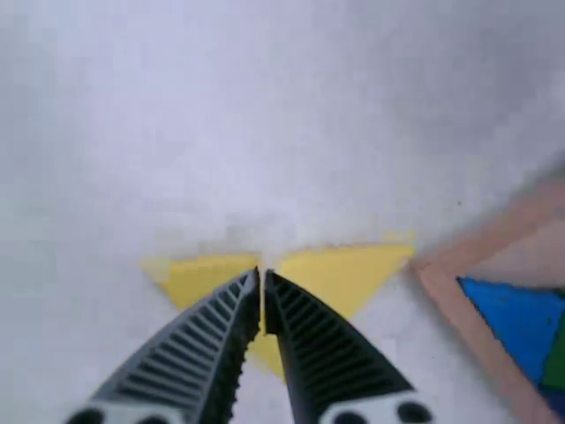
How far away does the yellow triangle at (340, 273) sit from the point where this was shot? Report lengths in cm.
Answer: 14.2 cm
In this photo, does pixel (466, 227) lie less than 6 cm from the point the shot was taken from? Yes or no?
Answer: no
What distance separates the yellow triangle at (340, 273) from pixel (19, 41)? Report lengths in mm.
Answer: 130 mm
